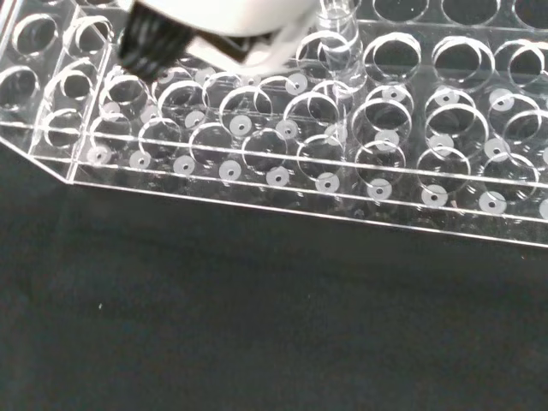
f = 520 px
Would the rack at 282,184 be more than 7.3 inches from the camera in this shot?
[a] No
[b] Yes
b
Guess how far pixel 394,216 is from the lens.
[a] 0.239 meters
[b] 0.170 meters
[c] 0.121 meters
a
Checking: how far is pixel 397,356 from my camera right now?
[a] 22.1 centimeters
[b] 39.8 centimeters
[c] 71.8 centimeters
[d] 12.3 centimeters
a
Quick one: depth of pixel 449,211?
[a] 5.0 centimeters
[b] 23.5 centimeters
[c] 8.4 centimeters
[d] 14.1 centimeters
b
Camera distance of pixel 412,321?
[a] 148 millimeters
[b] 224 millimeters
b
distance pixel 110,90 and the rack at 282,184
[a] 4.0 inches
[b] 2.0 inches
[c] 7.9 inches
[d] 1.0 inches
a
